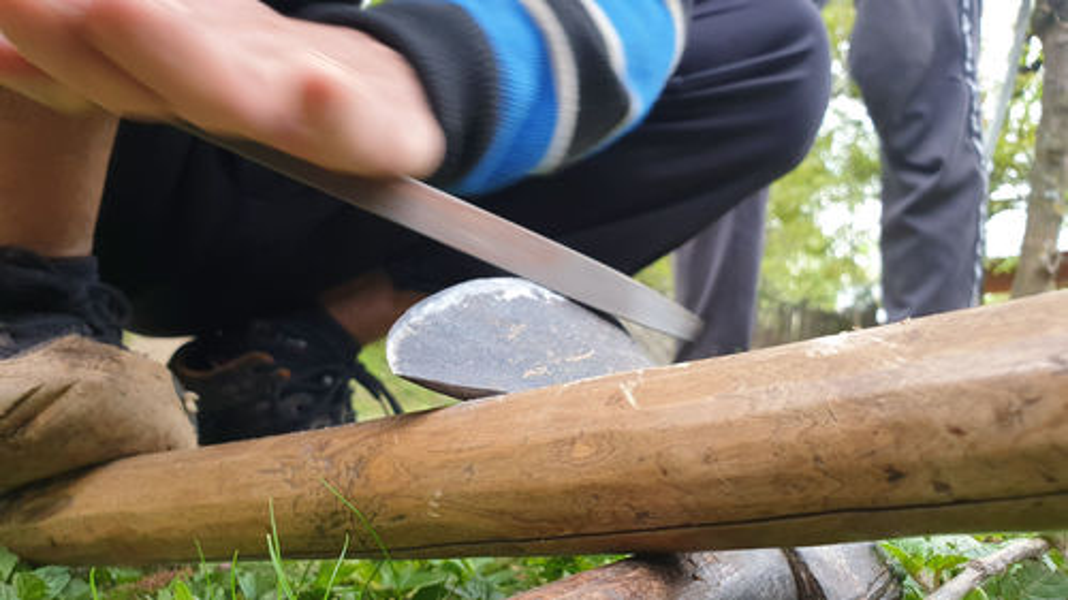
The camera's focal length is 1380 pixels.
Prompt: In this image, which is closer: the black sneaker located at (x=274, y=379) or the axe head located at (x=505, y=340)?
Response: axe head

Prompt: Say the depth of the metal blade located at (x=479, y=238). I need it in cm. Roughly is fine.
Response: 67

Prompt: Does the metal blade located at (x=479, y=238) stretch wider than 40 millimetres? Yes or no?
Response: No.

